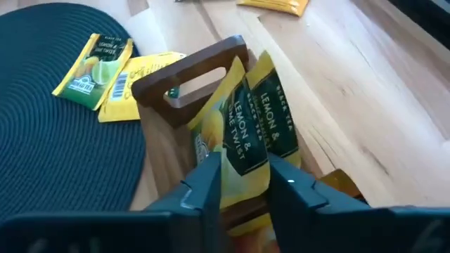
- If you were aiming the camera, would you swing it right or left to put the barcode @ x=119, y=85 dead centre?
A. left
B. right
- A
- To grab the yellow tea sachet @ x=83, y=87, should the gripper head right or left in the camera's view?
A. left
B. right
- A
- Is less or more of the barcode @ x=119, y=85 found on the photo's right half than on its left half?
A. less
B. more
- A
